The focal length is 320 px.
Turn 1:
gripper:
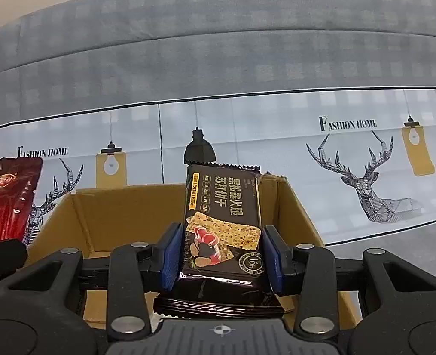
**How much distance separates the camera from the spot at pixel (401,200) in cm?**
53.0 cm

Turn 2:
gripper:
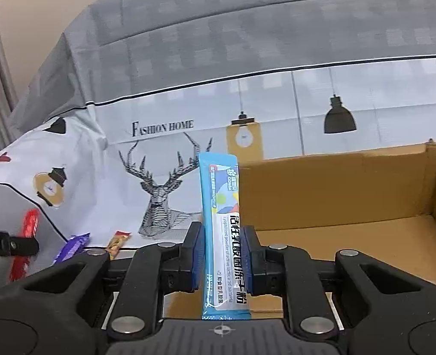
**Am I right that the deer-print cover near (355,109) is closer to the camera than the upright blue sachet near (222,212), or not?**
No

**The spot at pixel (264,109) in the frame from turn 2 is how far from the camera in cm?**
55.1 cm

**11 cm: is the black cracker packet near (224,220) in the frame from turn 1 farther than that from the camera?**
Yes

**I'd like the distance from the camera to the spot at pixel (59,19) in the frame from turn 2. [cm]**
78.3 cm

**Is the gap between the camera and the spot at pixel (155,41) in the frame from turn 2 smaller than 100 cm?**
Yes

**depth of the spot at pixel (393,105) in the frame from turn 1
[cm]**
59.8 cm

